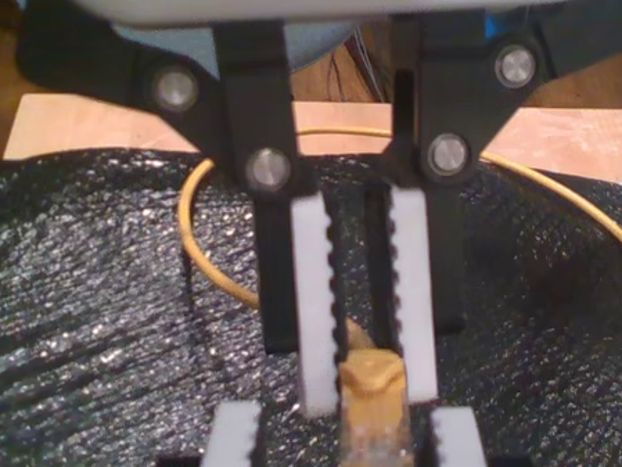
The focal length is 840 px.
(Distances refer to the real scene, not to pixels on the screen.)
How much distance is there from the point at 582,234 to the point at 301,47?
83.2 centimetres

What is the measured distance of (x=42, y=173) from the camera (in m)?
0.48

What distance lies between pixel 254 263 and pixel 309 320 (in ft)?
1.02

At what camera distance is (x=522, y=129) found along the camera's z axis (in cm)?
66.3

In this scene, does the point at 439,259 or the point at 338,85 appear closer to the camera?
the point at 439,259

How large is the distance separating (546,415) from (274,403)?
0.13m

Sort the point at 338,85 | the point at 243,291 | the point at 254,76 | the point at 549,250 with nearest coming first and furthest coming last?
the point at 254,76
the point at 243,291
the point at 549,250
the point at 338,85

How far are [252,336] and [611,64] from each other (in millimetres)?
1770

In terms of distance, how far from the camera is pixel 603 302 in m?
0.45

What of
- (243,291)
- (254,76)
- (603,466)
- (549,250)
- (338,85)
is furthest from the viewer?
(338,85)

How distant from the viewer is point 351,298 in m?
0.44

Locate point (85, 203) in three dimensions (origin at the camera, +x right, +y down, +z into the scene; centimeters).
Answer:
(-12.3, -1.7, 47.2)

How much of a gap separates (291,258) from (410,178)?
0.02 metres

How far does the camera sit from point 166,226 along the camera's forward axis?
46.5 cm

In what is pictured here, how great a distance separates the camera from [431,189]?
0.14 meters

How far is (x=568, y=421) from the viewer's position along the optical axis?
0.39m

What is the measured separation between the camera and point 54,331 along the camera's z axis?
1.355 ft

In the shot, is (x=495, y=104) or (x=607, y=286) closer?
(x=495, y=104)

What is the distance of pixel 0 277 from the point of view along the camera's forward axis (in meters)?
0.43

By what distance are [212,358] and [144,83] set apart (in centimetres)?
28.4

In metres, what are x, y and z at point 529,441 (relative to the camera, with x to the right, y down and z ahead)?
(0.101, 0.096, 0.385)

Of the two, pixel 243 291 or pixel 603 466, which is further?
pixel 243 291

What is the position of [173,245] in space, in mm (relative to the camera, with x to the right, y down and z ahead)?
(-73, 7, 456)
